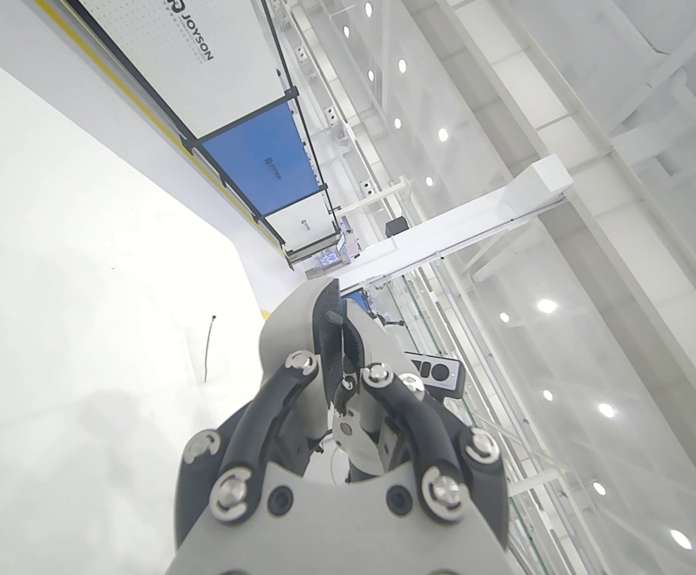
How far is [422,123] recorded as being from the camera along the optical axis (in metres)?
4.021

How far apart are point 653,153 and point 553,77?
101.6 centimetres

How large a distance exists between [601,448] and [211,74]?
502.4cm

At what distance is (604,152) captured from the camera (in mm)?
2304

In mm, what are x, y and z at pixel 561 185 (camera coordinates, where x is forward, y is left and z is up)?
(2244, -1612, 775)

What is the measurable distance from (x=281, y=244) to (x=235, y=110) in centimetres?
197.2

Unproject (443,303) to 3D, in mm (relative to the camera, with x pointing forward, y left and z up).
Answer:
(5252, -1705, -290)

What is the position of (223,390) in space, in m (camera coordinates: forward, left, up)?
(0.462, 0.205, -0.170)

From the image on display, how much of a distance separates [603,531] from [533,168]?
459.8 centimetres

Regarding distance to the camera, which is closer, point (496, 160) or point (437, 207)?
point (496, 160)

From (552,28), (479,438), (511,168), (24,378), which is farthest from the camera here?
(511,168)

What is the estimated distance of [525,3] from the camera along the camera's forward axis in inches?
96.34

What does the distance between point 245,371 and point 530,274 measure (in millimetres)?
3569

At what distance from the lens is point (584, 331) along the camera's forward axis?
290.1 centimetres

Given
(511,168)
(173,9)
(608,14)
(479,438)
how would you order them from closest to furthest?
(479,438), (173,9), (608,14), (511,168)

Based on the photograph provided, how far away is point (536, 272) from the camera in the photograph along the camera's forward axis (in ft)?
10.627

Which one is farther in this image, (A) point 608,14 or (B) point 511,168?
(B) point 511,168

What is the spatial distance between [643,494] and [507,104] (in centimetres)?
403.6

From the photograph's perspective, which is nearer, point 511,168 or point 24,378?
point 24,378

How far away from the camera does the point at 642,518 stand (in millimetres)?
2829

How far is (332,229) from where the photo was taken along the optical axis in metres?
4.012

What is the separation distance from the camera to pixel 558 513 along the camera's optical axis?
399.6cm

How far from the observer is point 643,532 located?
285.6cm
